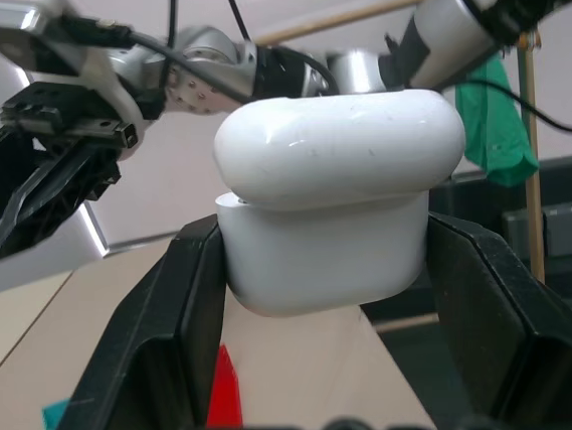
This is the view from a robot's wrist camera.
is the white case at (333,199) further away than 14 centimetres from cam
No
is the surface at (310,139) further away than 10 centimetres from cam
No
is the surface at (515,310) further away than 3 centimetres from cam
Yes
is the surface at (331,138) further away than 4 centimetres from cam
Yes
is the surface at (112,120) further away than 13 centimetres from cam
Yes
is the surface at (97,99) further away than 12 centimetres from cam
Yes
